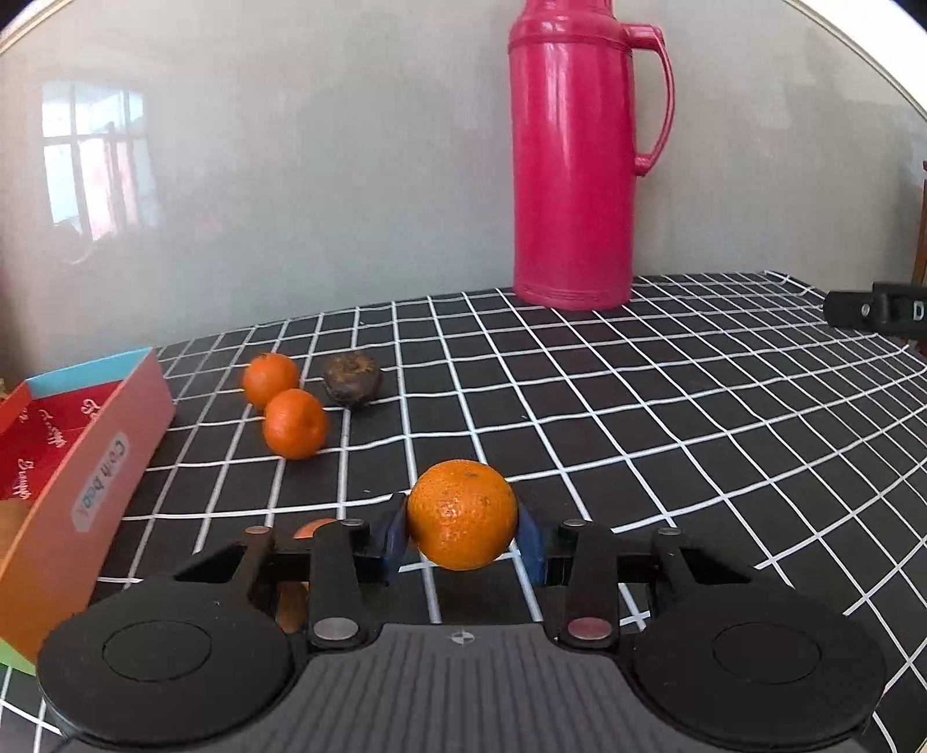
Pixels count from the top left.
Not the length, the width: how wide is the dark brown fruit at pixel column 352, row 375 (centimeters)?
3.9
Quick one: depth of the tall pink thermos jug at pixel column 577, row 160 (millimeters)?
355
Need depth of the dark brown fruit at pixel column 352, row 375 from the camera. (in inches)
11.2
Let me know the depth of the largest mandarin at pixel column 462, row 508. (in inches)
4.8
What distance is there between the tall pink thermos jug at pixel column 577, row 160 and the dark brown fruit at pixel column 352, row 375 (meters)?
0.287
